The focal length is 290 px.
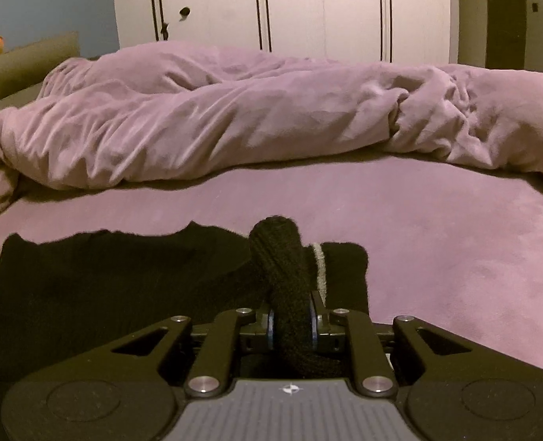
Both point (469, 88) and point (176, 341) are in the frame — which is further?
point (469, 88)

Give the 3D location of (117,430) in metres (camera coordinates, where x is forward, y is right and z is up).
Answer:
(0.038, -0.029, -0.038)

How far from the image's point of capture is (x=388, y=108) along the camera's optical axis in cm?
41.8

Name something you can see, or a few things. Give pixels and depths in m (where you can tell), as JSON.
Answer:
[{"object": "rumpled duvet", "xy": [271, 119], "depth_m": 0.435}, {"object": "black knit garment", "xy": [101, 277]}, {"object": "purple bed", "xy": [465, 246], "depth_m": 0.265}]

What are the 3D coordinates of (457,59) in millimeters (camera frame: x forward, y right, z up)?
(1455, 1207, 1090)

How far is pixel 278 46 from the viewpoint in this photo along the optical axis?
1737 millimetres

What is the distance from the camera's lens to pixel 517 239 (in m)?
0.255

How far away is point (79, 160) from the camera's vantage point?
47.2 centimetres

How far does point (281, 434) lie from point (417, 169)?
44.5 cm

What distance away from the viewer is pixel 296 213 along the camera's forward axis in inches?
14.11

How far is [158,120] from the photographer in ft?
1.533

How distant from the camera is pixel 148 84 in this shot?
2.245 ft

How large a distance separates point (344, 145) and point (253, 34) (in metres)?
1.725

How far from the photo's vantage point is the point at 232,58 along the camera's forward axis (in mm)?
892

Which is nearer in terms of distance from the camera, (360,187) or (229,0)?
(360,187)

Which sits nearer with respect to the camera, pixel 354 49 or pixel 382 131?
pixel 382 131

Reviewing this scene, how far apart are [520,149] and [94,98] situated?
2.681 ft

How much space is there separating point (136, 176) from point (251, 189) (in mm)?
223
